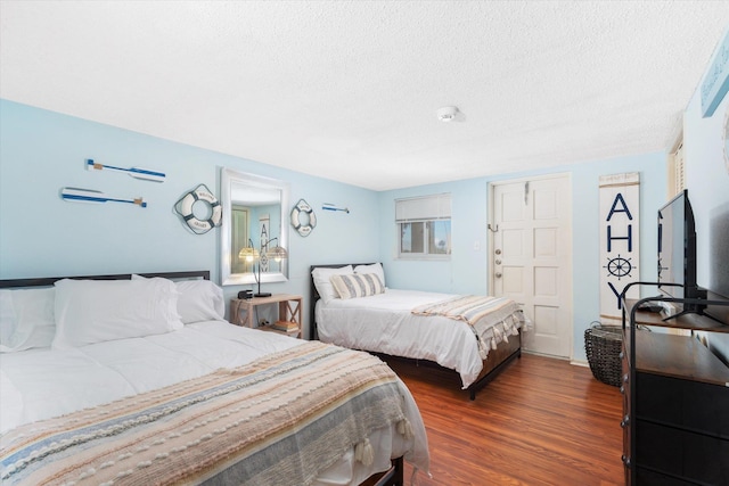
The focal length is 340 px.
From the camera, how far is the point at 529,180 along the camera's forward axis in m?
4.26

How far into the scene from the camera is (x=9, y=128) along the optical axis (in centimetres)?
230

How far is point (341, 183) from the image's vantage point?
497 cm

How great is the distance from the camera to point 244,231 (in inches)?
146

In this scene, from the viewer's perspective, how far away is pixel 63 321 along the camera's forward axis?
2152 millimetres

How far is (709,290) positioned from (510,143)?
1.93m

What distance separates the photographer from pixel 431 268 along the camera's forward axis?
504cm

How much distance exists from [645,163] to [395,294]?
3.10m

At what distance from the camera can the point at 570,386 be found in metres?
3.25

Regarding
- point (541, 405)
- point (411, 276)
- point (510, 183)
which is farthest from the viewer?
point (411, 276)

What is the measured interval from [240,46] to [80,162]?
72.1 inches

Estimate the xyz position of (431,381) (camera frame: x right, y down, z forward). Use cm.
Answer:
(66, 138, 341)

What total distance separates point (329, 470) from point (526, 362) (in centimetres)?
329

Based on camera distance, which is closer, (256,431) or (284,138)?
(256,431)

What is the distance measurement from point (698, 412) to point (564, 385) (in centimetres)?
229

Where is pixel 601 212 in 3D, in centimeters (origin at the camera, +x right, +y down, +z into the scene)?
(258, -33, 373)

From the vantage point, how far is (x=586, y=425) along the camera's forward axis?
99.7 inches

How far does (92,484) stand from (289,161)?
3.30 metres

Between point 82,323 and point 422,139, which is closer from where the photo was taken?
point 82,323

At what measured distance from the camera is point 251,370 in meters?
1.67

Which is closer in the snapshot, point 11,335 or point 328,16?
point 328,16

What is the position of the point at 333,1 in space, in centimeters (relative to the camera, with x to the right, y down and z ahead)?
(-13, -98, 139)

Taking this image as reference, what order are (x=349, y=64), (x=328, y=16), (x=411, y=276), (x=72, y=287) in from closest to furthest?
(x=328, y=16), (x=349, y=64), (x=72, y=287), (x=411, y=276)
